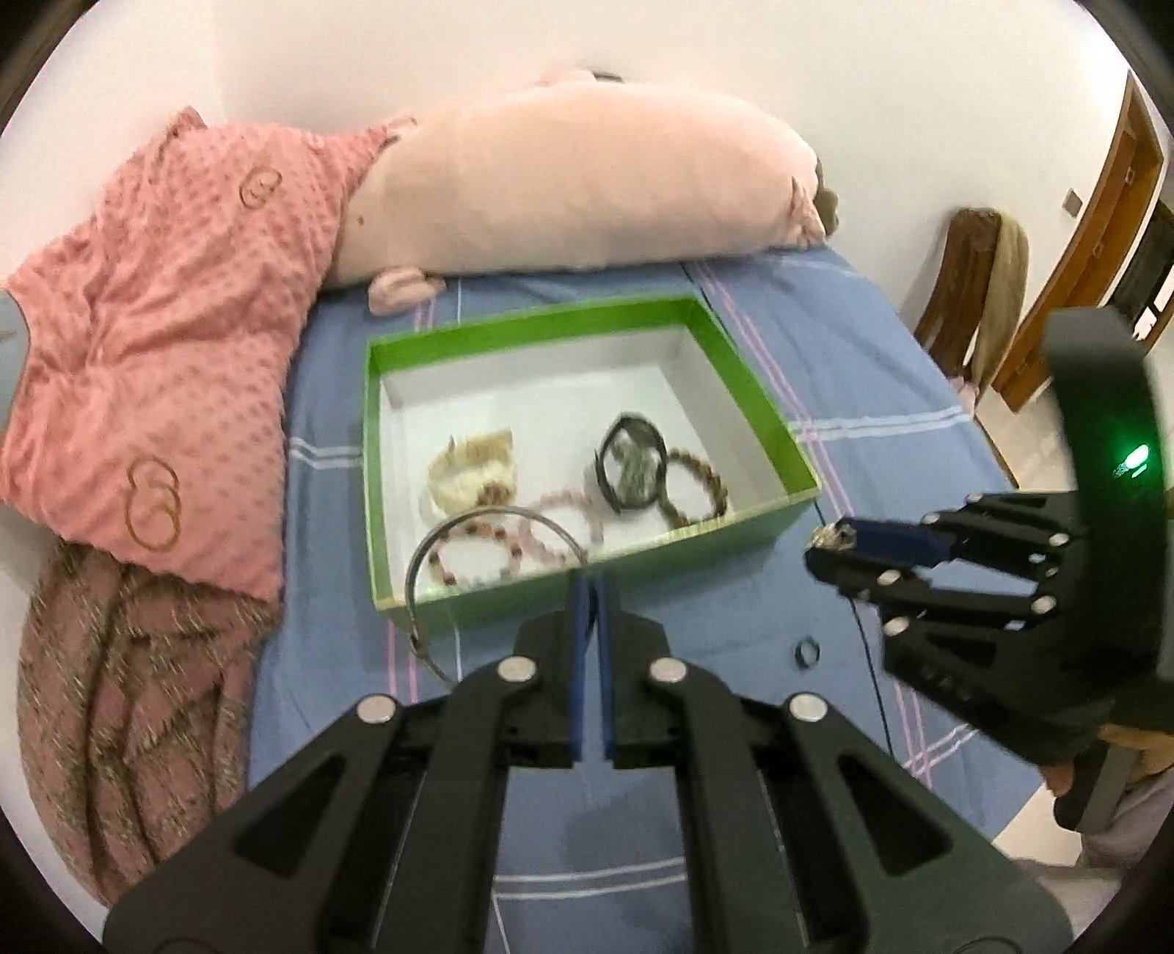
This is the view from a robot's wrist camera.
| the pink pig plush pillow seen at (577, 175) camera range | 39.8 centimeters |
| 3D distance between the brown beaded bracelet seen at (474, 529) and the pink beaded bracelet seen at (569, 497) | 7.2 centimeters |
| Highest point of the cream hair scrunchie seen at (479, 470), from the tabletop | 4.1 centimeters |
